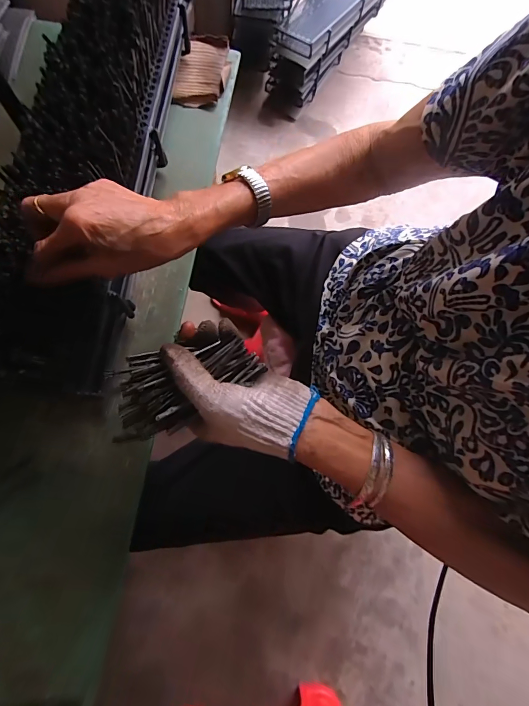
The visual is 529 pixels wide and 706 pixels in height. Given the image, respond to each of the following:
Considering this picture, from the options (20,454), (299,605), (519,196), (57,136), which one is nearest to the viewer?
(519,196)

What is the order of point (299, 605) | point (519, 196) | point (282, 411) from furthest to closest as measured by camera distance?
point (299, 605)
point (282, 411)
point (519, 196)

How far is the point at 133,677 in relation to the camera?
80.9 centimetres

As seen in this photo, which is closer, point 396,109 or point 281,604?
point 281,604

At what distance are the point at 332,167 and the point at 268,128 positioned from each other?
1.079m

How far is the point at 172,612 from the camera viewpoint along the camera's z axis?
88.6 cm

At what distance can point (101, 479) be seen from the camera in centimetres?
40.1

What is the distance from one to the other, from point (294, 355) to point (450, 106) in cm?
37.6

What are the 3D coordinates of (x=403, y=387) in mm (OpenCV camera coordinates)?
(128, 27, 349)

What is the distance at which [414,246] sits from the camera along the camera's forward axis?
398mm

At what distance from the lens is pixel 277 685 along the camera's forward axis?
895 mm

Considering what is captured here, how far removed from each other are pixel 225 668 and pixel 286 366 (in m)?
0.728

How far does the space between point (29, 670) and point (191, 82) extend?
727 millimetres

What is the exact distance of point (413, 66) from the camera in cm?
129.9

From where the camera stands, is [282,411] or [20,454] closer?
[282,411]

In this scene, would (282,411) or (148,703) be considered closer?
(282,411)

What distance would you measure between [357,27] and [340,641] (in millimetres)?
1857

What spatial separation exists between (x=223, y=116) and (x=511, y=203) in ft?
1.477

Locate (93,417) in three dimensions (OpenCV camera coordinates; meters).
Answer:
(-0.192, 0.066, 0.415)

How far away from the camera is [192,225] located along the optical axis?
0.950 ft

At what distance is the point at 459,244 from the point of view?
27.4 cm

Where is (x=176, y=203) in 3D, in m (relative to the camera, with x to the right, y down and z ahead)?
(-0.075, -0.130, 0.294)

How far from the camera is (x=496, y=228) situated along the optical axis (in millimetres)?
236
